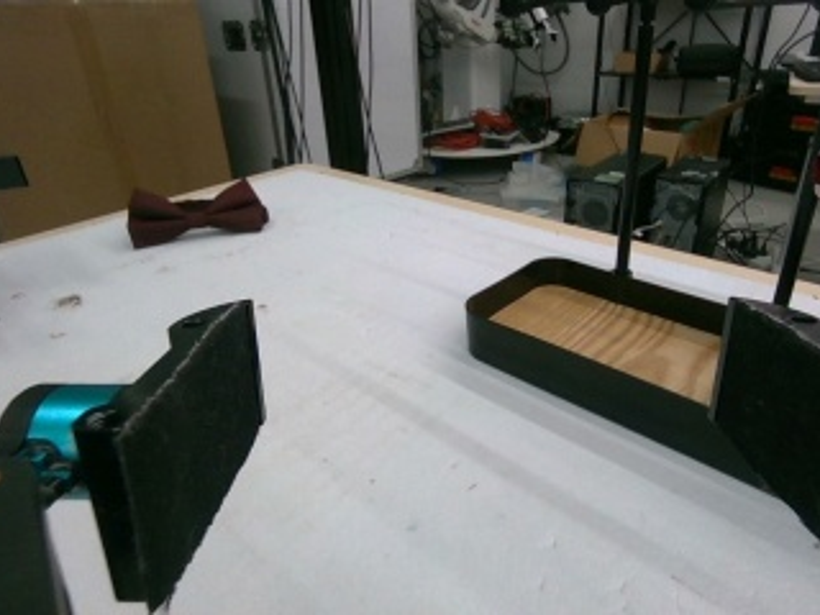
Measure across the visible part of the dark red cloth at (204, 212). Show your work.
True size ≈ 12.1 cm
Opposite edges: (130, 220), (263, 206)
Size in pixels = √((263 − 130)² + (220 − 206)²) = 134 px
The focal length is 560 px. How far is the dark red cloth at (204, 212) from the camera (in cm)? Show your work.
Depth = focal length × true size / size in pixels = 560 × 12.1 / 134 = 50.6 cm
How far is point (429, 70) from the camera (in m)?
3.10
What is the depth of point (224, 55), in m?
2.25
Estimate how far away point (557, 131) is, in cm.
315.4
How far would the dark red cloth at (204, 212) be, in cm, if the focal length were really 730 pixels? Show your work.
Depth = focal length × true size / size in pixels = 730 × 12.1 / 134 = 65.9 cm
